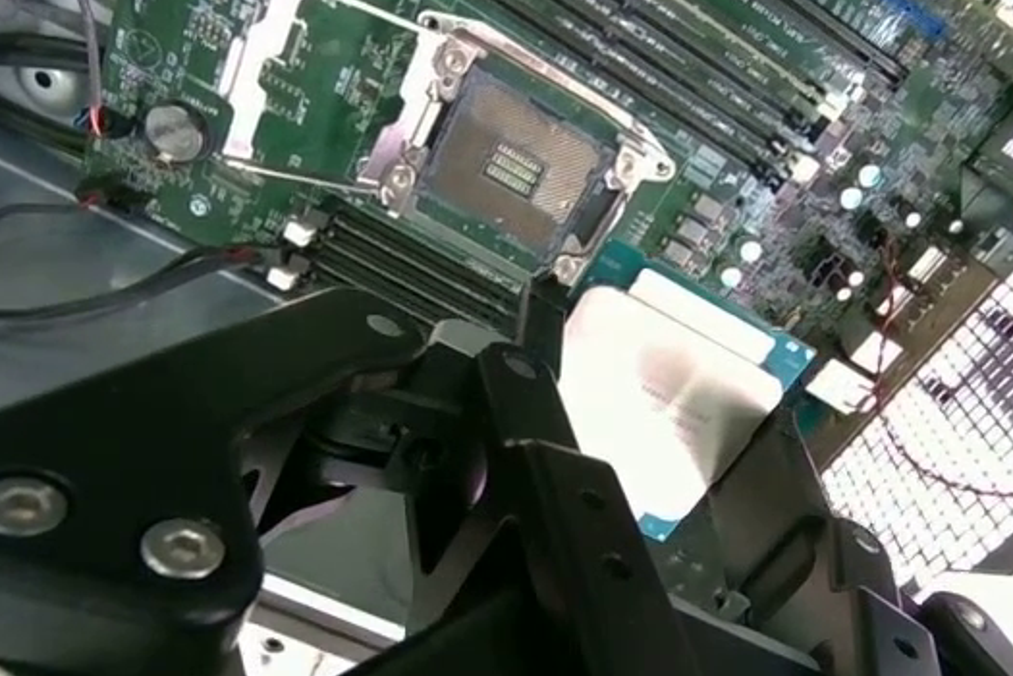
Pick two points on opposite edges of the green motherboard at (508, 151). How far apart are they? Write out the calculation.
True span: about 32.3 cm
Endpoints: (91, 151), (973, 151)
Span in pixels = 973 - 91 = 882 px
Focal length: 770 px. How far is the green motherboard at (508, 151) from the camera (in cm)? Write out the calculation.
Distance from the camera = focal length * true span / span in pixels = 770 * 32.3 / 882 = 28.2 cm
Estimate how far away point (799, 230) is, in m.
0.291
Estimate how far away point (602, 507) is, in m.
0.089
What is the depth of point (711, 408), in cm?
14.6
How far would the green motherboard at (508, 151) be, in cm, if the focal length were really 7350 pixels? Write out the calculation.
Distance from the camera = focal length * true span / span in pixels = 7350 * 32.3 / 882 = 269.2 cm
